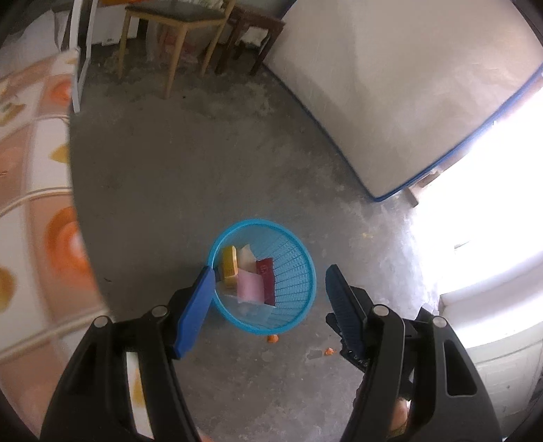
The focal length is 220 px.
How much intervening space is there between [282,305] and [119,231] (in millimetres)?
501

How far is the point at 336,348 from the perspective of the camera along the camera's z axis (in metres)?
0.658

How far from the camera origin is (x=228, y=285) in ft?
1.584

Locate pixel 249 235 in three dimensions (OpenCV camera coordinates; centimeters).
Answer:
(-5.3, 3.4, 50.8)

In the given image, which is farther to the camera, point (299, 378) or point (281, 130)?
point (281, 130)

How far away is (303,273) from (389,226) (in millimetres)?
883

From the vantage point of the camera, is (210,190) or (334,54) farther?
(334,54)

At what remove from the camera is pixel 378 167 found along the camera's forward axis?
1063mm

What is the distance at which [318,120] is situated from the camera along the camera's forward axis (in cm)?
121.1

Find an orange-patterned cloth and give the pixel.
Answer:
(22, 189)

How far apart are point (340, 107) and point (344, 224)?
0.692 m

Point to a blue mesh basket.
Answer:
(294, 266)

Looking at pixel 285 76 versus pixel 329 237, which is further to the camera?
pixel 285 76

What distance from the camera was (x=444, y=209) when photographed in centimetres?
184.5

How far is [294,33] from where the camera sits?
1.039 m

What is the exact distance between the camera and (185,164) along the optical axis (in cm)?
70.1

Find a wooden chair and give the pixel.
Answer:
(175, 25)

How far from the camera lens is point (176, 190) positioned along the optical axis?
649 mm

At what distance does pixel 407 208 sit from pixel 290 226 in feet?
3.620

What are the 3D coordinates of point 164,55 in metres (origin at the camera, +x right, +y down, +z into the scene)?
(-0.634, -0.973, 0.867)
